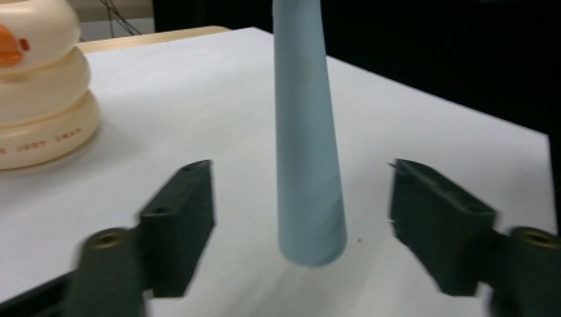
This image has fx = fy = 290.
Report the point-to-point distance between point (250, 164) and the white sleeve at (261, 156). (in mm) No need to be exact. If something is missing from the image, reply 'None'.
None

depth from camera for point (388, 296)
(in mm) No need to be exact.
168 mm.

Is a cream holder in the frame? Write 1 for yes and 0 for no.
1

